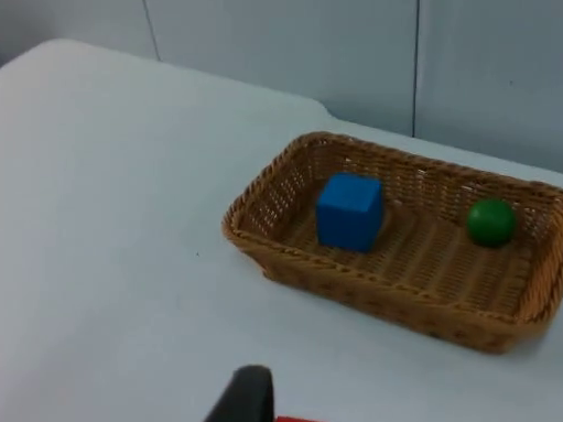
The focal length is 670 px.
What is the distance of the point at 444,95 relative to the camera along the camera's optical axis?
785 millimetres

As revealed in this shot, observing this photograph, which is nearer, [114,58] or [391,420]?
[391,420]

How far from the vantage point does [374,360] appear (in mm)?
562

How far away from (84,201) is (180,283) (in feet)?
0.617

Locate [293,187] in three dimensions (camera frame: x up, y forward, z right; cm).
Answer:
(2.4, 69.7, 1.3)

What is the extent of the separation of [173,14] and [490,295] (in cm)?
59.2

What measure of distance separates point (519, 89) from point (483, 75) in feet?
0.138

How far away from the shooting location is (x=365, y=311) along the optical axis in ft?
1.961

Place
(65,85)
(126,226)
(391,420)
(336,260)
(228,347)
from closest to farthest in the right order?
(391,420) → (228,347) → (336,260) → (126,226) → (65,85)

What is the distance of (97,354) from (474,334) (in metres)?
0.324

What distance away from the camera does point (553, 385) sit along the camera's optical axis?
20.78 inches

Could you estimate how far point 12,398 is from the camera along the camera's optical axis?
0.571 m

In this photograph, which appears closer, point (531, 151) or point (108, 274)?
point (108, 274)

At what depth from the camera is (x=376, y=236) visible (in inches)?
25.65

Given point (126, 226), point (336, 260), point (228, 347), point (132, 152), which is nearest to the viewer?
point (228, 347)

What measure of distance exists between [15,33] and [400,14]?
2.327ft

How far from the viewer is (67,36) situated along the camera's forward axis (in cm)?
109.1

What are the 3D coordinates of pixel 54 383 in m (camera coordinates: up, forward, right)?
(-0.148, 0.578, -0.193)

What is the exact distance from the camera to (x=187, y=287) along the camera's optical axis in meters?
0.651

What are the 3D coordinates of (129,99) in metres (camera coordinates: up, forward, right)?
(0.152, 0.936, -0.208)

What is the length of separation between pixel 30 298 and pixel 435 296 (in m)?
0.388

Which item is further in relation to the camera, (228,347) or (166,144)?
(166,144)

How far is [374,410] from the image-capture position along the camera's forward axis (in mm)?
526
